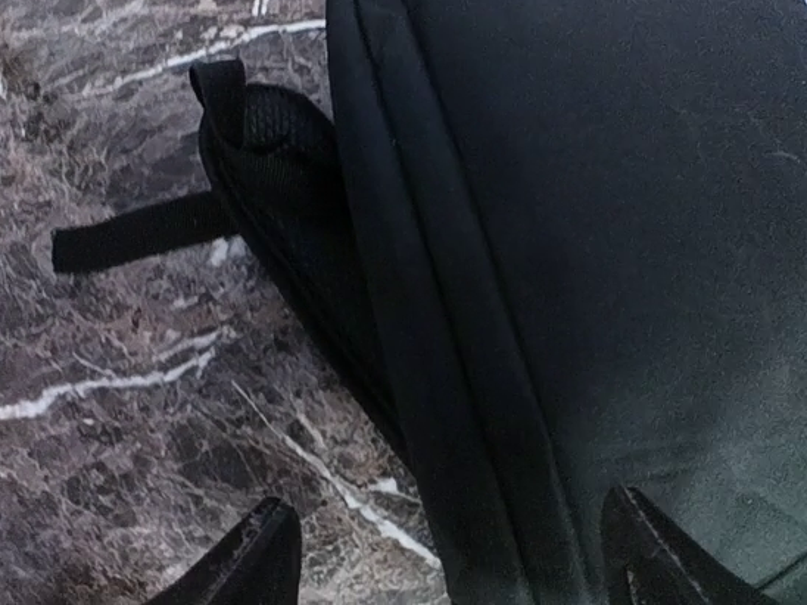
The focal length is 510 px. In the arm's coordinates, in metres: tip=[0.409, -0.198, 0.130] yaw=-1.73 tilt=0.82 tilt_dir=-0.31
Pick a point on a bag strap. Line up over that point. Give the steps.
Bag strap: at (136, 230)
Going straight down, the gripper lands at: (407, 485)
Gap right in the image ≈ -0.134 m
Gap up in the image ≈ 0.107 m
Image right, in the arm's axes = (cos(yaw), sin(yaw)) = (cos(-1.73), sin(-1.73)) = (-0.159, -0.987)
Image up, in the arm's axes = (-sin(yaw), cos(yaw)) = (0.987, -0.159)
Move = gap right × image right + gap up × image up = -0.134 × (-0.159, -0.987) + 0.107 × (0.987, -0.159) = (0.127, 0.115) m
New position = tip + move = (0.409, -0.198) + (0.127, 0.115) = (0.536, -0.083) m
Length of the move = √(0.127² + 0.115²) = 0.171 m
Lined up before the move (within 0.02 m)? 0.171 ≥ 0.02, so no
